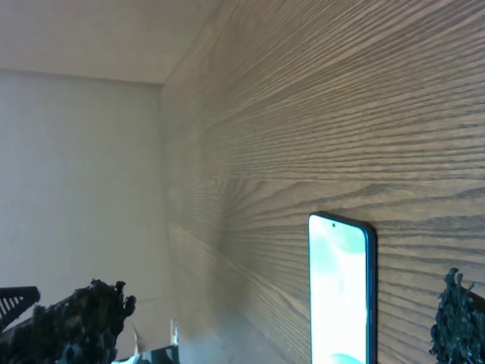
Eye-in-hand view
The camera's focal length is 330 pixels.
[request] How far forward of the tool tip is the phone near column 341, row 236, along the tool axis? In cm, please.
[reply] around 13.5 centimetres
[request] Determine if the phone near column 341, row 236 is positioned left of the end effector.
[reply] nope
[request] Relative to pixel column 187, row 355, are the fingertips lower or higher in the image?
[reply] higher
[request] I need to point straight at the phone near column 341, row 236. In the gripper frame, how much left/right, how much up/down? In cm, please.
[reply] right: 4.2 centimetres / down: 6.9 centimetres
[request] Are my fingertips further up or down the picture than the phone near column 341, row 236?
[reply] down
